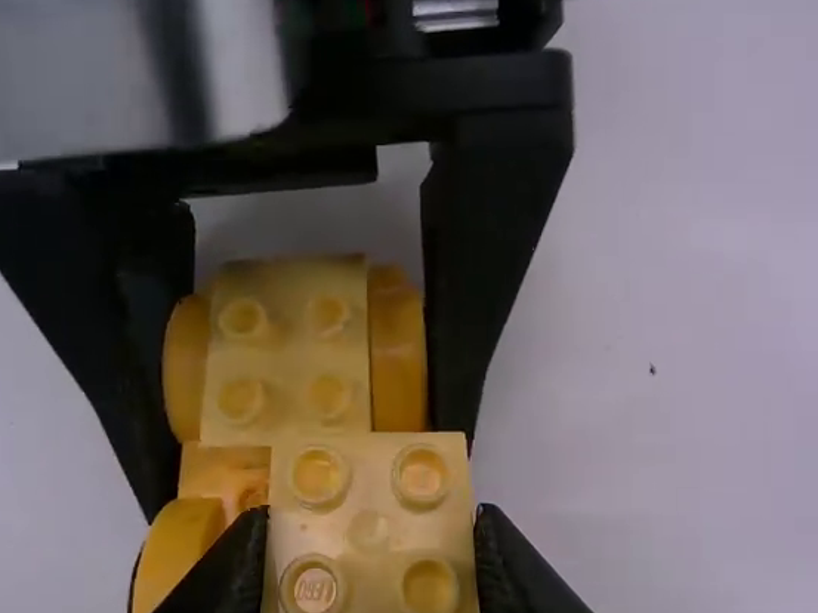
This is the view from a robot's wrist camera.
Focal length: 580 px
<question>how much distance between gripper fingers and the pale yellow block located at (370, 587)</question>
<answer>0.9 cm</answer>
